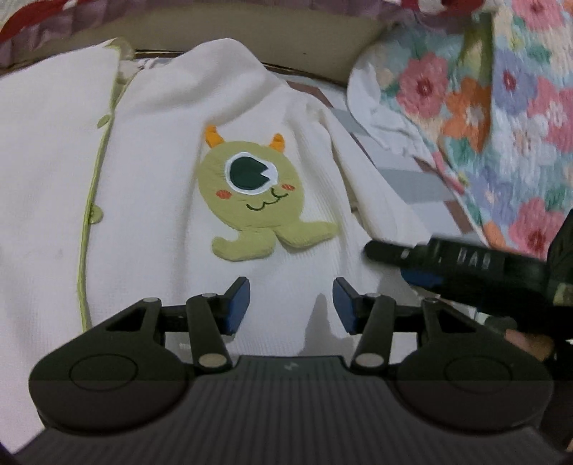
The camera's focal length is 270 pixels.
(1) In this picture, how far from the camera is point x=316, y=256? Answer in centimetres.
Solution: 21.0 cm
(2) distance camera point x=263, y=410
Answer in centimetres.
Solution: 4.4 cm
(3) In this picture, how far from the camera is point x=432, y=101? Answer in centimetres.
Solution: 47.7 cm
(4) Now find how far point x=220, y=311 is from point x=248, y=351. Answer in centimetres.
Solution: 6.8 cm
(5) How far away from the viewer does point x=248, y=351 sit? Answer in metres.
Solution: 0.153 m
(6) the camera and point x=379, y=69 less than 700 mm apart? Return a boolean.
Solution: true
